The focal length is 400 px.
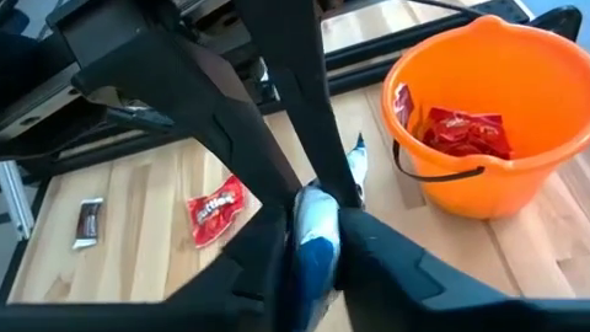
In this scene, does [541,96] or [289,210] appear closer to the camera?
[289,210]

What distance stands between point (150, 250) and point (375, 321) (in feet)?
1.526

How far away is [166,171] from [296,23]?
509 millimetres

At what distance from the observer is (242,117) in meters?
0.109

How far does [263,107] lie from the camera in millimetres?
572

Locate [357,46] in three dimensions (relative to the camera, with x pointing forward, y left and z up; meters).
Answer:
(0.591, -0.092, 0.178)

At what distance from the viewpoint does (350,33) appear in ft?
2.099

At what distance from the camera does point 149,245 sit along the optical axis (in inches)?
19.68

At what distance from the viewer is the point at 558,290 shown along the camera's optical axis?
0.350m

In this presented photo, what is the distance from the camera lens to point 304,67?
10.3 cm

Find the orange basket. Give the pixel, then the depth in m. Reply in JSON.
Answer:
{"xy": [530, 71], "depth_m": 0.369}

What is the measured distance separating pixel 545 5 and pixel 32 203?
2057 millimetres

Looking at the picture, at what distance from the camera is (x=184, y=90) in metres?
0.103

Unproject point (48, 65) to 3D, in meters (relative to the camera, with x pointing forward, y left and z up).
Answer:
(0.122, 0.078, 0.032)

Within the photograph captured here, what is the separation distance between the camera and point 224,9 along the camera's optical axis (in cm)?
12.2

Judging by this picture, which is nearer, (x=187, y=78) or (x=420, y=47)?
(x=187, y=78)

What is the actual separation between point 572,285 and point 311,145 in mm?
352

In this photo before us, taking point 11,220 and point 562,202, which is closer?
point 562,202
